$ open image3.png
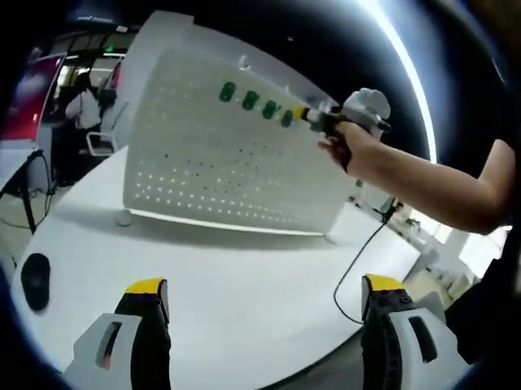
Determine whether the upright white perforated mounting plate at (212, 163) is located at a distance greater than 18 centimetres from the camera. Yes.
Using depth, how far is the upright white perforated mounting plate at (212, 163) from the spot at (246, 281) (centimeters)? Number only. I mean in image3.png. 25.6
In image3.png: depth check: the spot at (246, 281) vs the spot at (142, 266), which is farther spot at (246, 281)
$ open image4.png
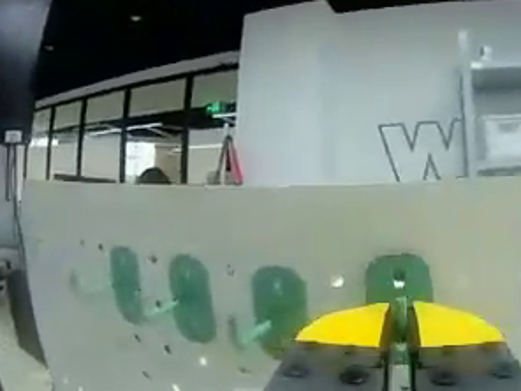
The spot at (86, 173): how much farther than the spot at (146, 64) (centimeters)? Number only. 73.1
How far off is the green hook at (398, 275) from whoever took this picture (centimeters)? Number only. 13.3
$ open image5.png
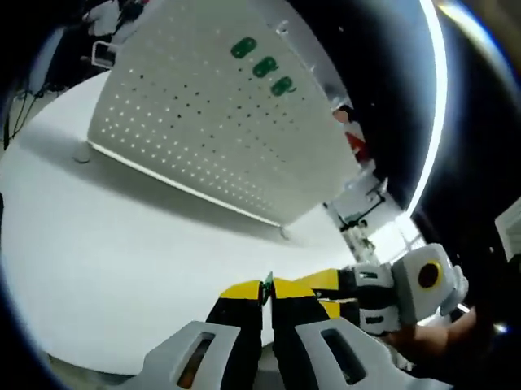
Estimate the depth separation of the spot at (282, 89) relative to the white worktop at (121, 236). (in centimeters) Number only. 7.4
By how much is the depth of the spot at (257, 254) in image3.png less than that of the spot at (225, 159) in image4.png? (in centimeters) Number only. 230.9
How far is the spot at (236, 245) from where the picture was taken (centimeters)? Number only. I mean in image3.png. 40.3
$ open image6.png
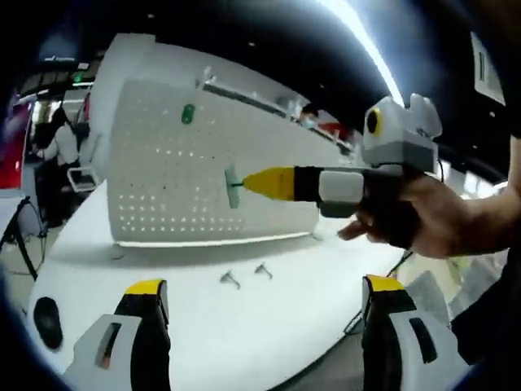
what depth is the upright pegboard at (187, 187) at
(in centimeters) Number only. 36.7
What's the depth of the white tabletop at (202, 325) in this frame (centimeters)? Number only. 21.1
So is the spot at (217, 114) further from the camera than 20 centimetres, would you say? Yes.
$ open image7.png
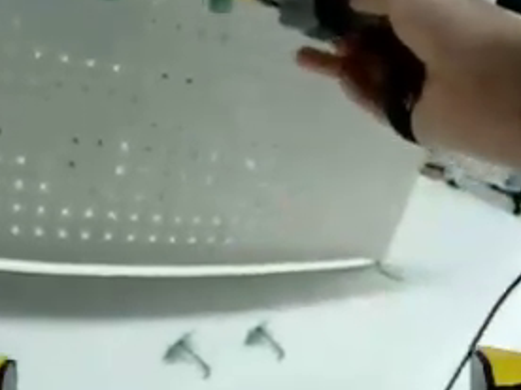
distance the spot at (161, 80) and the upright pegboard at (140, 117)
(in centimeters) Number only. 4.3
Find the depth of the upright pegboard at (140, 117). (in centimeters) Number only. 38.5
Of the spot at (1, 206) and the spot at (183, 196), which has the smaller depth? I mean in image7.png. spot at (1, 206)
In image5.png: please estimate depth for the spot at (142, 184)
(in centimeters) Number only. 29.4
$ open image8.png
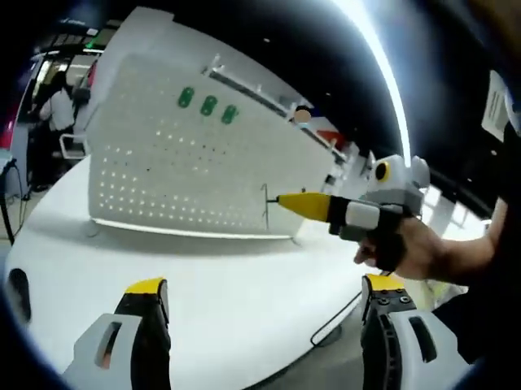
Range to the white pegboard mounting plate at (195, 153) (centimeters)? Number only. 34.4
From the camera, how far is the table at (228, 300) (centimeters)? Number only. 28.6
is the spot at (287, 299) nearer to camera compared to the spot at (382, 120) Yes.
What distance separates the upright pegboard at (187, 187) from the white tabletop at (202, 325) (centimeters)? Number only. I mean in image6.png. 28.9
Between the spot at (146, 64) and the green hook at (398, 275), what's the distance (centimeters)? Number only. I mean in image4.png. 447.7
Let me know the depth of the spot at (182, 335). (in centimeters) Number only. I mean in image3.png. 15.7
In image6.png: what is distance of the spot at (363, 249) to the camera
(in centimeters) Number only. 64.2
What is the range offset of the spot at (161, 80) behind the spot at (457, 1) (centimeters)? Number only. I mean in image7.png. 24.3
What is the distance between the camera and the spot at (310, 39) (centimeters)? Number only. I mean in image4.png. 264.4
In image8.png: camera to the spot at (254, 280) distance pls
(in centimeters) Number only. 37.4
